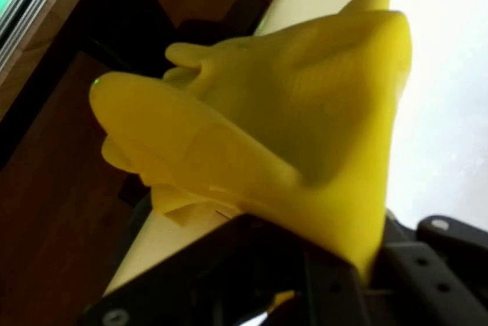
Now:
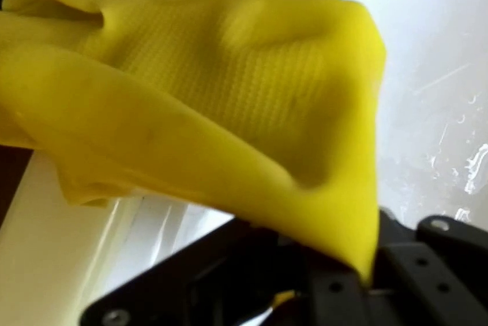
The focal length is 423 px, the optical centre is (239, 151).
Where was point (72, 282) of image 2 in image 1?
hidden
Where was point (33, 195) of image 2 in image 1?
[157, 233]
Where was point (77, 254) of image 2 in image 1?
hidden
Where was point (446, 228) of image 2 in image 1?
on the gripper
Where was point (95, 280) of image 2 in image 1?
hidden
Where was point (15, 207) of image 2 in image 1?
[141, 241]
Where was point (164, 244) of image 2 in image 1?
hidden
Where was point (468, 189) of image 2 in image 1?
out of view
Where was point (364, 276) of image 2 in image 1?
on the gripper
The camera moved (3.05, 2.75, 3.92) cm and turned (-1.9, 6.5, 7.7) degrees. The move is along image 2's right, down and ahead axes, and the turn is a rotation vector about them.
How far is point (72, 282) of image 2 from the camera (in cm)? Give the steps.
Match in image 1: hidden, so can't triangulate
Depth ≈ 20.5 cm
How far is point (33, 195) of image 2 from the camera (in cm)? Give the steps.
Match in image 1: (157, 233)
Lens distortion: small
With the camera's turn undone = (157, 233) rotated by (1.9, -6.5, -7.7) degrees = (118, 234)
Disparity in x = 118 - 33 = 85 px
Pixels from centre = 118 - 239 = -121 px
Depth = (focal length · move right - pixels from centre · move ahead) / disparity = (423 · 3.05 - (-121) · 3.92) / 85 = (1290.15 - (-474.32)) / 85 = 1764.47 / 85 = 20.8 cm
